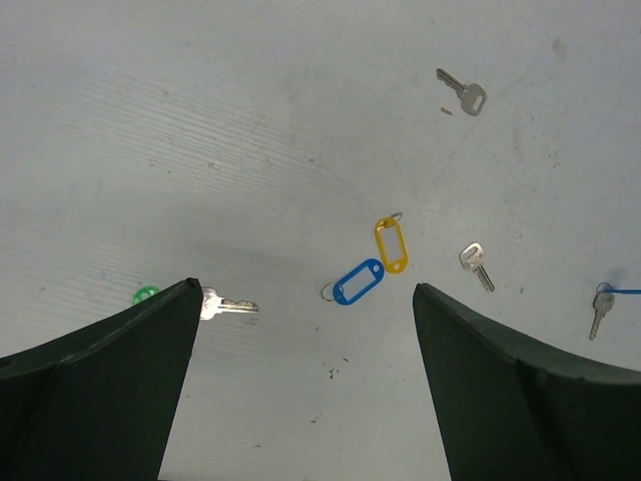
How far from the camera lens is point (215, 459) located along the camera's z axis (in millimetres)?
310

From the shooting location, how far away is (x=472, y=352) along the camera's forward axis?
0.302 ft

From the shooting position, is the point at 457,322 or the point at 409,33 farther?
the point at 409,33

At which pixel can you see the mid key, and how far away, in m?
[478, 266], 0.357 m

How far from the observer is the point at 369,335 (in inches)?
13.15

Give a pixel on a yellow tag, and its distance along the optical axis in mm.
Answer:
(392, 245), 329 mm

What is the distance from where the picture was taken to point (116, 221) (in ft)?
0.87

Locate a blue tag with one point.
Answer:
[359, 282]

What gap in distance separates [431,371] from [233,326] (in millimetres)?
200

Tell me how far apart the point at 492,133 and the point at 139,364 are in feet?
1.11

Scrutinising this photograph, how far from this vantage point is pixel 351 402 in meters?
0.34

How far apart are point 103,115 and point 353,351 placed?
0.25 m

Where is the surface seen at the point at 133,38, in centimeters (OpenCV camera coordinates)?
(-12.0, -13.4, 25.2)

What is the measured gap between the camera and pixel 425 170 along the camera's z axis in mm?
328

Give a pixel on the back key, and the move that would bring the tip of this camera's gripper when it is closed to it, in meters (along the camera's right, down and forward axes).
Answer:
[463, 93], offset (0.127, -0.144, 0.179)

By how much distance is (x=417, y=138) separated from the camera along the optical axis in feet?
1.05

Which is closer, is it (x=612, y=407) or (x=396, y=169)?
(x=612, y=407)

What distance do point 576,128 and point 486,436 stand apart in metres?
0.38

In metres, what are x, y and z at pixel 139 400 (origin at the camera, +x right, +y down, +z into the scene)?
(-0.047, 0.040, 0.102)

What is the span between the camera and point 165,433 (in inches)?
4.69

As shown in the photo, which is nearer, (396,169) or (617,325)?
(396,169)

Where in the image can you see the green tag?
[146,296]
